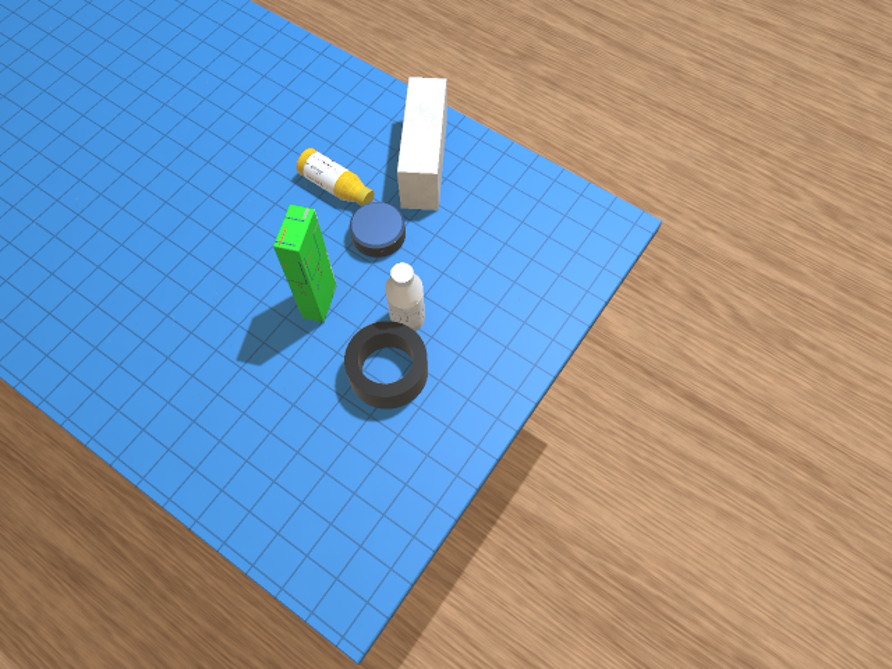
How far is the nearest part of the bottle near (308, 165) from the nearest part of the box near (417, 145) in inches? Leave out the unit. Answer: 1.6
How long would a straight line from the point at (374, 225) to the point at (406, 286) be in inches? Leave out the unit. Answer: 7.3
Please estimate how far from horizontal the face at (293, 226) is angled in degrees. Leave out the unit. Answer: 0
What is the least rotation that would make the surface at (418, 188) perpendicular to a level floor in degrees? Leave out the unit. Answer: 0
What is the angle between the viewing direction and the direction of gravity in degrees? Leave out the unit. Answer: 25
